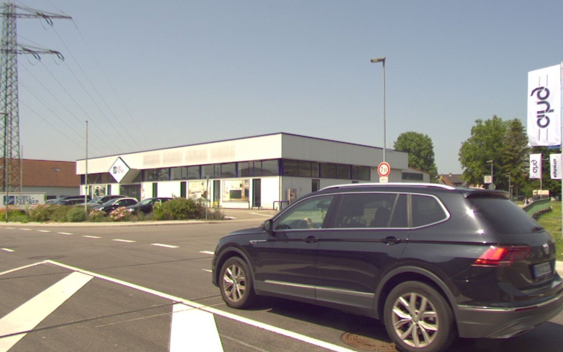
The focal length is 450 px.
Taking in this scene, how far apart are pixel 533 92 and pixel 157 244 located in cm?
1813

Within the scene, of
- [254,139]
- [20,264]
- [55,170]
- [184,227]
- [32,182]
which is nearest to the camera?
[20,264]

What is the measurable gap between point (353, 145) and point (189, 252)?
35.2 metres

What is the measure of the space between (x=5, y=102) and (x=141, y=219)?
5015cm

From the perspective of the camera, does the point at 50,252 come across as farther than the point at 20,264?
Yes

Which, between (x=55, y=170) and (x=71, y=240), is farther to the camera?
(x=55, y=170)

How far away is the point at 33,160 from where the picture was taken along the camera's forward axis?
82.5 metres

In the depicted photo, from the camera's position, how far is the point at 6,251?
40.3 feet

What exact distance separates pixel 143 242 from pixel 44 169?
74.0 metres

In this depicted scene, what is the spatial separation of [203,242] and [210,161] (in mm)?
30512

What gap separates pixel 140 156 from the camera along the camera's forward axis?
55.4 meters

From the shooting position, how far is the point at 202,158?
152ft

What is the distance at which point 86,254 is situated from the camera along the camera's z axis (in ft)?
37.9

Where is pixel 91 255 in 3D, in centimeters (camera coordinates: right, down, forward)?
(-470, 193, 1147)

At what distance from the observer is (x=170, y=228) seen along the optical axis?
76.7 ft

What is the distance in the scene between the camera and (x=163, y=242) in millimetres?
14954

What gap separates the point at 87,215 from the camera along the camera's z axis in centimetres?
2993

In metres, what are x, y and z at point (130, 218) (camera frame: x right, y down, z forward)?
(-9.43, 2.59, 28.71)

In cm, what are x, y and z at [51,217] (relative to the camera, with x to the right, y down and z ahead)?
(-1516, 272, 3072)

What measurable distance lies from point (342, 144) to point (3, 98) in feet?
163

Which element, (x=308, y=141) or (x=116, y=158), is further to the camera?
(x=116, y=158)

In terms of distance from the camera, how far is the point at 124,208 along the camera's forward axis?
2933 cm

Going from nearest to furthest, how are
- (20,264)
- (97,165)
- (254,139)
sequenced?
(20,264) < (254,139) < (97,165)
